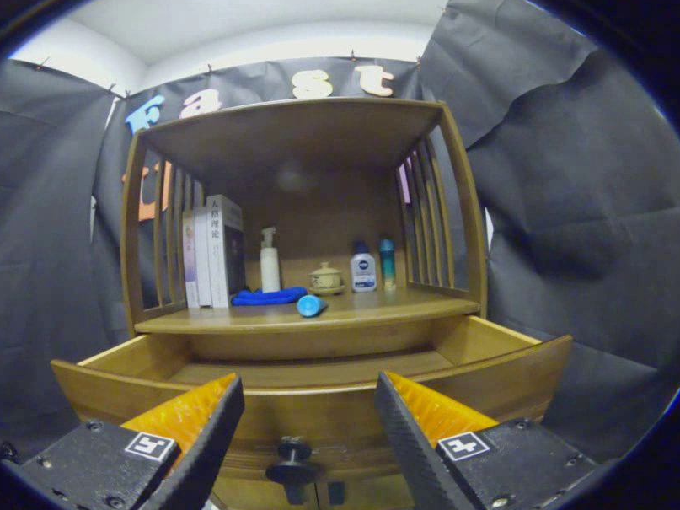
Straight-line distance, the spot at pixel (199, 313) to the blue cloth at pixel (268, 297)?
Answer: About 0.152 metres apart.
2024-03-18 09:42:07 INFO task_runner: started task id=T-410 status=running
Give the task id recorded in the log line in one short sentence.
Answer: The task id is T-410.
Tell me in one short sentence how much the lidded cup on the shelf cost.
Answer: I can't tell what the lidded cup cost from a photo.
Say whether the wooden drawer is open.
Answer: Yes, it's open.
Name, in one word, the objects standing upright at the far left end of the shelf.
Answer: Books
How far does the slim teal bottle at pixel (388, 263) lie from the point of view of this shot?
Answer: Estimated at 0.693 metres.
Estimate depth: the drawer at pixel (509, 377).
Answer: Around 0.156 metres.
